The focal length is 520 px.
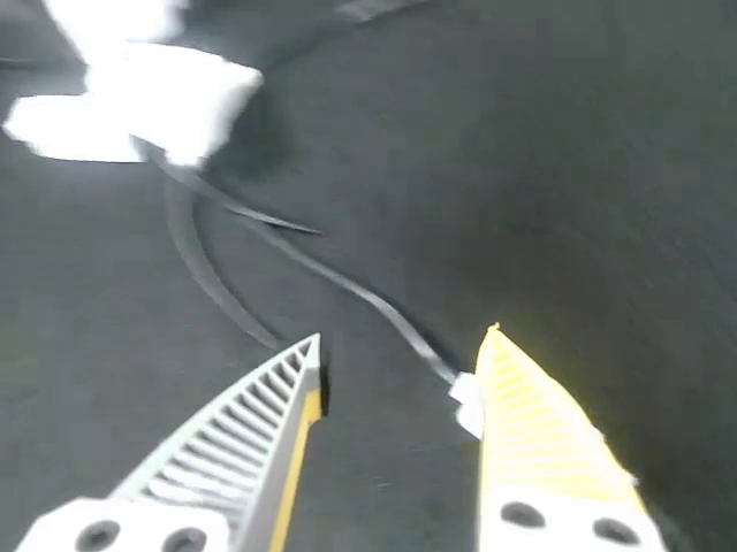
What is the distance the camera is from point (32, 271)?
0.907 feet

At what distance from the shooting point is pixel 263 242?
0.27 m

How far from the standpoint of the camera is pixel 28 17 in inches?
12.43

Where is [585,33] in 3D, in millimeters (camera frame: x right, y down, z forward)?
(120, -123, 274)

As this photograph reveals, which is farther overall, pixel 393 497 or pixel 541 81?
pixel 541 81

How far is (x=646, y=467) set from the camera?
0.722 ft

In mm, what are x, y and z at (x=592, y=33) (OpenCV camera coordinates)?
(123, -123, 274)

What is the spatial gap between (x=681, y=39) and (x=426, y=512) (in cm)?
26.4

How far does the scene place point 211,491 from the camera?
0.08m

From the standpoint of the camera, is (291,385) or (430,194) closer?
(291,385)

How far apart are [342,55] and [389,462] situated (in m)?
0.21

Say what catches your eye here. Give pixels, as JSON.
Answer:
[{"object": "thin black cable", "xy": [344, 286]}]

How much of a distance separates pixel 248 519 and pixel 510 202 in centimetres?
21.3

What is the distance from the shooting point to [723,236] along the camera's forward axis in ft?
0.79

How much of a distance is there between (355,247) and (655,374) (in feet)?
0.48

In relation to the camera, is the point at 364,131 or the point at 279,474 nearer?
the point at 279,474

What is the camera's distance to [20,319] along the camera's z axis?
27.0cm

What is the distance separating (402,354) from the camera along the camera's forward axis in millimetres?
244
